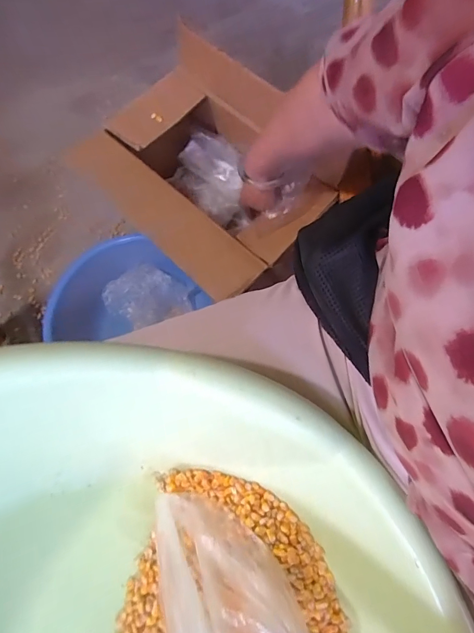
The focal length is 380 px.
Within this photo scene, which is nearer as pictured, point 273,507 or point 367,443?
point 367,443

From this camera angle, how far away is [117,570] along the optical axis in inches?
16.68

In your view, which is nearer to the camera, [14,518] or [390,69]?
[390,69]

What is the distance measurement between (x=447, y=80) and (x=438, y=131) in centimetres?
2.5

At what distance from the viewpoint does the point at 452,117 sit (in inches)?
6.58

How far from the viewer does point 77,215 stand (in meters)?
0.989

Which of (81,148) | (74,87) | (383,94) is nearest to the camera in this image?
(383,94)

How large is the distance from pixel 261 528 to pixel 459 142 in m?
0.383

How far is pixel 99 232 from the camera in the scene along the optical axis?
0.989 m

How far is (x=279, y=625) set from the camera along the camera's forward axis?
0.312 metres

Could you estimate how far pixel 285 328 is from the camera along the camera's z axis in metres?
0.372

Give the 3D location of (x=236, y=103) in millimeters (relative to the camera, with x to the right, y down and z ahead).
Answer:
(6, -343, 600)

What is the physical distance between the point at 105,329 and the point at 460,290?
2.652 feet

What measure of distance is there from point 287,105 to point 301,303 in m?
0.221

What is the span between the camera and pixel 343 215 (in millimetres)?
379

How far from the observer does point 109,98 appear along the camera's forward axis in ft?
3.968

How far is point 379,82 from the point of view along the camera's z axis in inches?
8.76

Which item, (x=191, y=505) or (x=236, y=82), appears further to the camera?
(x=236, y=82)

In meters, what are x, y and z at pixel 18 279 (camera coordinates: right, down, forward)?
(-0.487, -0.092, 0.981)

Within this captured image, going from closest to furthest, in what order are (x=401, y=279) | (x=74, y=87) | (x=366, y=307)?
(x=401, y=279)
(x=366, y=307)
(x=74, y=87)

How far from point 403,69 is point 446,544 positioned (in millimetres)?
338

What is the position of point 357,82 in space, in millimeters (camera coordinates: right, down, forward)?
(85, -163, 246)

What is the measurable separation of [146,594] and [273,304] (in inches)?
12.26
